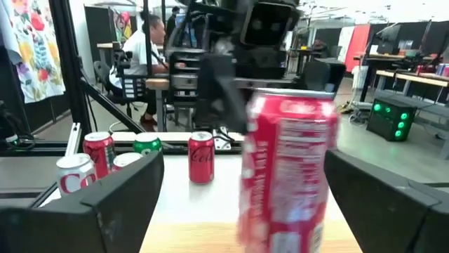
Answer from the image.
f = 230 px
In this image, should the gripper shift left or right to narrow the gap between itself and the red cola can at pixel (285, 125)?
Answer:
right
Quick check: is the red Coca-Cola can at pixel (201, 147) left or right of the hand in the frame?
Answer:
left
If the robot picked up the silver can at pixel (77, 178), which horizontal direction would it need to carry it to reach the red cola can at pixel (285, 125)?
Answer:
right
The red cola can at pixel (285, 125) is the goal; which way does the silver can at pixel (77, 178) move relative to the camera: farther or closer?
Answer:
closer
So to get the red cola can at pixel (285, 125) to the red Coca-Cola can at pixel (201, 147), are we moving it closer to the camera or farther from the camera?
Answer:
farther
